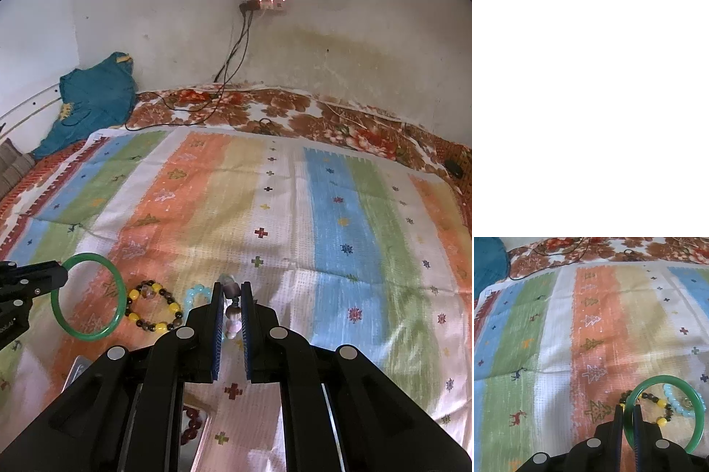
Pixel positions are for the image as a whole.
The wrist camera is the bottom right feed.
Prompt: The spot at pixel (697, 427): less than 4 cm from camera? True or false?
Response: false

Prompt: Depth-wise, which is further back, the spot at pixel (672, 372) or the spot at pixel (658, 245)?
Response: spot at pixel (658, 245)

Prompt: Depth reading at the spot at pixel (642, 350) in centimeters? Just the number.
Response: 30.1

Prompt: Is the spot at pixel (505, 401) nearer to the camera than the spot at pixel (535, 309), or the other way round?
Response: spot at pixel (505, 401)

Prompt: Distance of the spot at pixel (497, 395) from camera < 50 cm? True or false?
Response: true

Prompt: how far the spot at pixel (672, 372) from the spot at pixel (505, 401)
[centimeters] Just the number.
Response: 30.1

